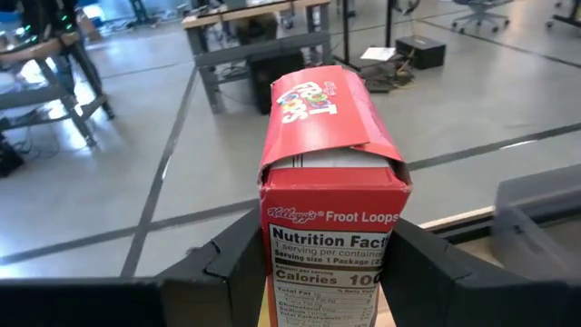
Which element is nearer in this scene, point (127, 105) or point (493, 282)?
point (493, 282)

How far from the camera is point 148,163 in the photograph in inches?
88.08

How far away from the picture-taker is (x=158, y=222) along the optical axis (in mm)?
1687

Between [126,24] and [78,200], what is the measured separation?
448.4 centimetres

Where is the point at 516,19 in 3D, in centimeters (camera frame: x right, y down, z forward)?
(285.7, -188.2, 372.6)

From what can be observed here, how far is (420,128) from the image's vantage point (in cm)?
211.0

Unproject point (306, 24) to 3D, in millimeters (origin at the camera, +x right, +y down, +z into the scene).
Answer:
(127, -1358, 2794)

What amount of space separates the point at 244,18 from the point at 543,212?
272.7 centimetres

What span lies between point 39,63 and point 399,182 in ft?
9.998

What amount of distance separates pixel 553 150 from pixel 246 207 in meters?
1.849

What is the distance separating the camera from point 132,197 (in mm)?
1918

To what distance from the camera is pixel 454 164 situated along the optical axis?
1744 mm

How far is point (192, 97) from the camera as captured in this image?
10.408 ft

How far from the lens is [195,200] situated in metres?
1.806

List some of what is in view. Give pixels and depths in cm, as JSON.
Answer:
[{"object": "small red cereal box", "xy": [329, 163], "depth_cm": 7.6}]

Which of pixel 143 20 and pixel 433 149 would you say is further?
pixel 143 20

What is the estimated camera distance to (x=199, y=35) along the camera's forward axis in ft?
8.060

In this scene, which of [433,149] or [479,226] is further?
[433,149]
